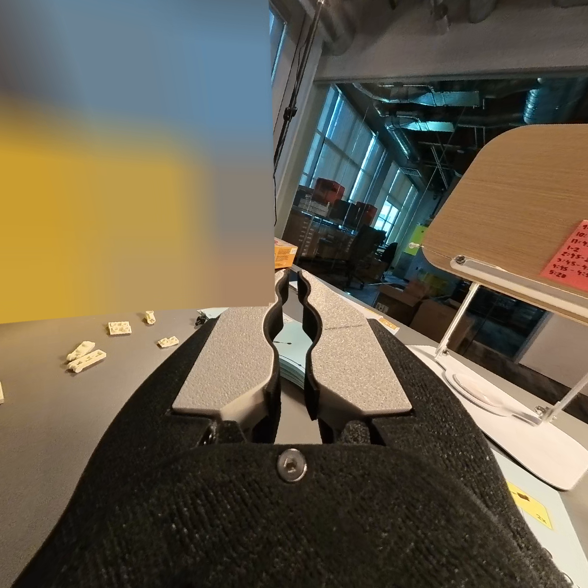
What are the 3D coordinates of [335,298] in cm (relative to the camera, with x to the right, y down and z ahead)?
(1.8, 0.2, 10.8)

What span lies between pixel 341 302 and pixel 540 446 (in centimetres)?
35.7

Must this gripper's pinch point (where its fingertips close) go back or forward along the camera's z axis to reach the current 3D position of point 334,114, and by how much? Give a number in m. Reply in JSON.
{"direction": "forward", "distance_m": 4.054}

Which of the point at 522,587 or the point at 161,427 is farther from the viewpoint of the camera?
the point at 161,427

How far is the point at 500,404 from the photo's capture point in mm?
330

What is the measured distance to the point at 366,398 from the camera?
6.7cm

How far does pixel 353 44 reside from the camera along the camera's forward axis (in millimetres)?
2809

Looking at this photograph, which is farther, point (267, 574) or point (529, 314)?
point (529, 314)

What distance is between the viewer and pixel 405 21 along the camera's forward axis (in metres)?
2.467

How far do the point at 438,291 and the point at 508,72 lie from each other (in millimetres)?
2818

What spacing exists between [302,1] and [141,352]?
3.600 meters

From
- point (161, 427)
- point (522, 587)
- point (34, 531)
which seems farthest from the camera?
point (34, 531)

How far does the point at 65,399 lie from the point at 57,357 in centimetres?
4.4

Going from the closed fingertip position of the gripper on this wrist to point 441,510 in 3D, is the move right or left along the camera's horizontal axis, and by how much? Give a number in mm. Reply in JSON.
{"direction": "right", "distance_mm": 27}

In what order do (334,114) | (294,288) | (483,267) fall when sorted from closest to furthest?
(483,267)
(294,288)
(334,114)

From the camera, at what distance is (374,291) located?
4253 mm

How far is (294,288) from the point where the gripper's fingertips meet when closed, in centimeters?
36.2

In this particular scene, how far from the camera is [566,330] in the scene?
2.811 m

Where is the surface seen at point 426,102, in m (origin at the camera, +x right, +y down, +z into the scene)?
(1.716, -2.486, 3.196)

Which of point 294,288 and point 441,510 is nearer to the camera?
point 441,510

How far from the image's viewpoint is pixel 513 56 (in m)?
1.989

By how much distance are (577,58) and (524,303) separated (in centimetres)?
255.6

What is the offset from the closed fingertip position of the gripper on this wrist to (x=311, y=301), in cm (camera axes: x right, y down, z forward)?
(0.8, 1.7, -4.8)

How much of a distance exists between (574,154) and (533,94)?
12.581 feet

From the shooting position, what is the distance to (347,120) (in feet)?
14.694

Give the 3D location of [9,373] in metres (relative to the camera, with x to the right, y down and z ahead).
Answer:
(-0.185, 0.052, 0.161)

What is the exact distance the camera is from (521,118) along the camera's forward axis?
125.85 inches
